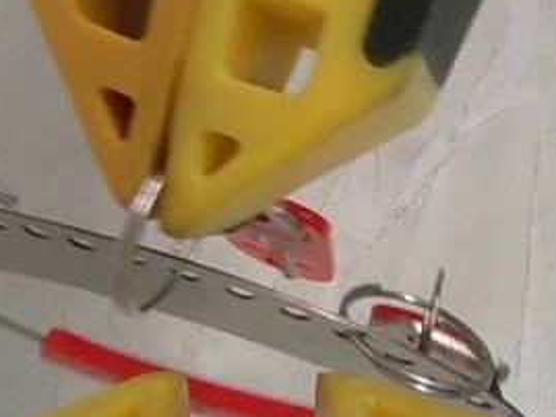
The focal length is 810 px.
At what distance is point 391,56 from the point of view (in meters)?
0.08

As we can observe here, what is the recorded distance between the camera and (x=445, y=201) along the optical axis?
1.098 ft

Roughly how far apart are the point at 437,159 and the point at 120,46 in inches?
10.47

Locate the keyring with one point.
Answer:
(11, 254)

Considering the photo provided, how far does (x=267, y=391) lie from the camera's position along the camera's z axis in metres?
0.31

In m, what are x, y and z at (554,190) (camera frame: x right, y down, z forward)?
(0.111, -0.008, 0.333)

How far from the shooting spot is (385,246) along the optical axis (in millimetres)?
329

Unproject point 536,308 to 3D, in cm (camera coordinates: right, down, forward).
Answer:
(9.7, 3.7, 31.5)

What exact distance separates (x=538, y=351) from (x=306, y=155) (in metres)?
0.24

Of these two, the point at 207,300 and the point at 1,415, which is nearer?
the point at 207,300

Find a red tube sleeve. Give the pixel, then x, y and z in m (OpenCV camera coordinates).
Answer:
[253, 407], at (-0.009, 0.072, 0.308)

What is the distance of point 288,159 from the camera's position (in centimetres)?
9.0

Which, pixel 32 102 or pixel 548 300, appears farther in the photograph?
pixel 32 102

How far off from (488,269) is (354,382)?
24.5cm

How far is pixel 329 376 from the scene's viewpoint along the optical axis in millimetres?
89

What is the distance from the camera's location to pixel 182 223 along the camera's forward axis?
0.10 metres

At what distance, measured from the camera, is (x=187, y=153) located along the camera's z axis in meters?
0.09

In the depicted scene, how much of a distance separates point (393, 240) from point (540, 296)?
0.06 m

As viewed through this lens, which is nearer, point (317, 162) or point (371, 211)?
point (317, 162)
